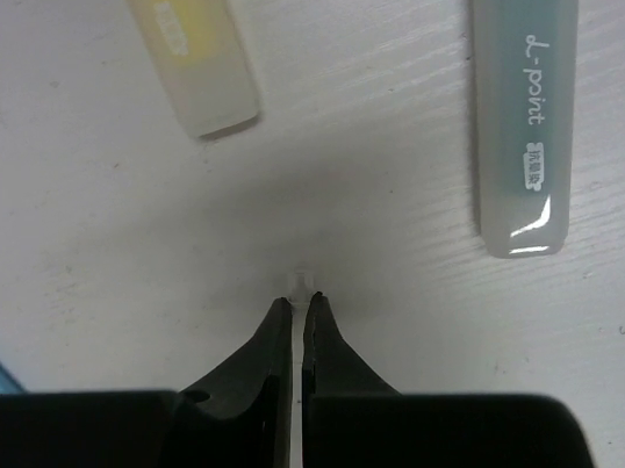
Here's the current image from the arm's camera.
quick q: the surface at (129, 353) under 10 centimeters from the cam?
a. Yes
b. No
b
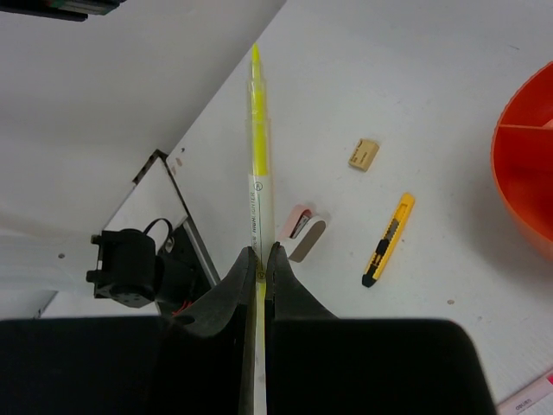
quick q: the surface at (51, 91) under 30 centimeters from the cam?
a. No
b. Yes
a
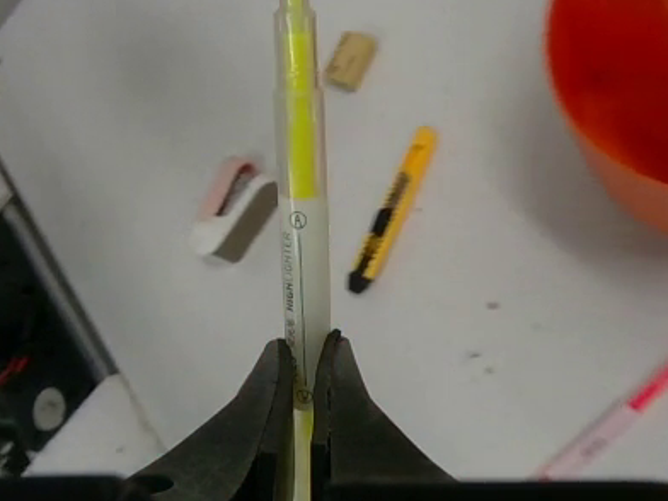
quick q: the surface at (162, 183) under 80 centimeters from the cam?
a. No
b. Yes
b
